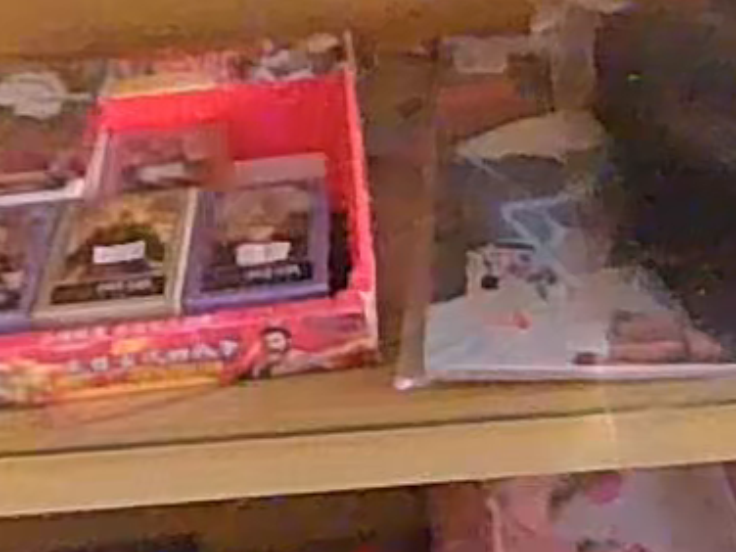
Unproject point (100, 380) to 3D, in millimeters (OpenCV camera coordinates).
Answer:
(-109, 45, 571)

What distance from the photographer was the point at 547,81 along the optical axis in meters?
0.69

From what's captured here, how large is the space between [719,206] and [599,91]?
0.11 m

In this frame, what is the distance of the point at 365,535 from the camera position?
2.614ft

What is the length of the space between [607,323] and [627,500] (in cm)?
26.0

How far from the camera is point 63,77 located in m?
0.69

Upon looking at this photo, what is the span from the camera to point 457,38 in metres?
0.76

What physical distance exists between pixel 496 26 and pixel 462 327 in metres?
0.25

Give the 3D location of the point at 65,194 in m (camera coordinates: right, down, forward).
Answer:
(-0.137, -0.036, 0.644)

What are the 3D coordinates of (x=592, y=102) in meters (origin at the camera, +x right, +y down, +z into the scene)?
(0.115, -0.088, 0.671)

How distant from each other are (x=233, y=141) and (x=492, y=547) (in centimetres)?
26.6

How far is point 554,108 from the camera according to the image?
0.68 m

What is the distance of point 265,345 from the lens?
565 millimetres

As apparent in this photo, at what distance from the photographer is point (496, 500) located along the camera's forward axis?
2.550ft

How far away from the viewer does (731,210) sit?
1.944ft

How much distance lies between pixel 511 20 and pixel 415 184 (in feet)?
0.49

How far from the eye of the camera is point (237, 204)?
2.026 feet

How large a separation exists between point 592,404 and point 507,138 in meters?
0.18
